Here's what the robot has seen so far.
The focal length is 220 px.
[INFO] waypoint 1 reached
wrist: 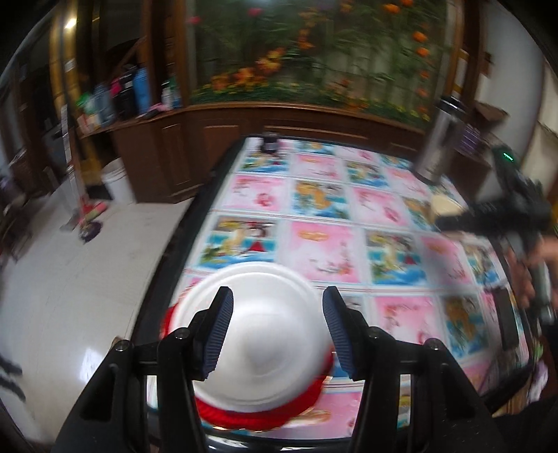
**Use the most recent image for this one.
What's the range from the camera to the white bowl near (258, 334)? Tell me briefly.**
Maybe 21.1 centimeters.

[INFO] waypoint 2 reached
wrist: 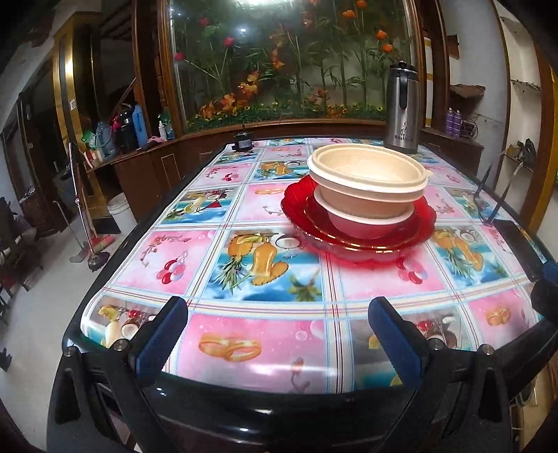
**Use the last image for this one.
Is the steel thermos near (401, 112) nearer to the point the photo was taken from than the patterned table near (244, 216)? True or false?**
False.

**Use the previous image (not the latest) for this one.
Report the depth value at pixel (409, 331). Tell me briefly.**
Estimated at 26.5 centimeters.

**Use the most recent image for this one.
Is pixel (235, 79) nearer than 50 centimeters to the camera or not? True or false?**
False.

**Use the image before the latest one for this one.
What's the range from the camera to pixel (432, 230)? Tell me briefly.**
42.3 centimeters from the camera.

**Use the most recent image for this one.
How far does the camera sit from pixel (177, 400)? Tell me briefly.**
It's 12.0 centimeters away.

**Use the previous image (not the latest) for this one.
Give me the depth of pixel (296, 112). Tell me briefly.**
Maybe 118.2 centimeters.

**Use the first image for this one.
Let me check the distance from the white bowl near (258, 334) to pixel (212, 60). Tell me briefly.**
The distance is about 151.5 centimeters.

